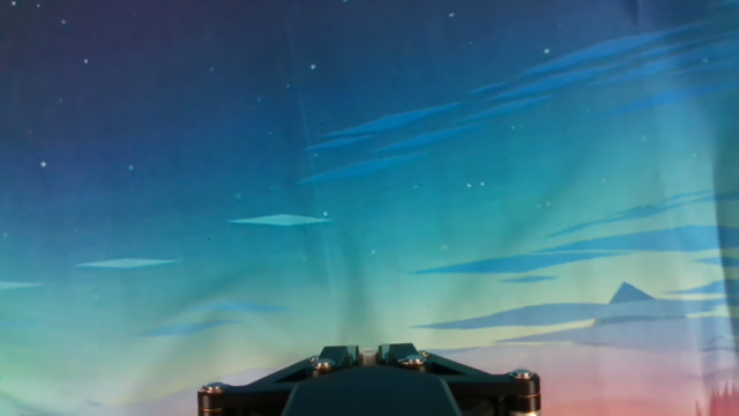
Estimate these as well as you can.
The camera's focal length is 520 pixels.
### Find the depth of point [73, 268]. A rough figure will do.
324mm

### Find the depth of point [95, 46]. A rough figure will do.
320mm

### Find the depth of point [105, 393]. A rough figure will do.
325mm

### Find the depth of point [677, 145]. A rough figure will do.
330mm

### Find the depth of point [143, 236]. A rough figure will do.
325mm

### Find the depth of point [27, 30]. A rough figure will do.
318mm

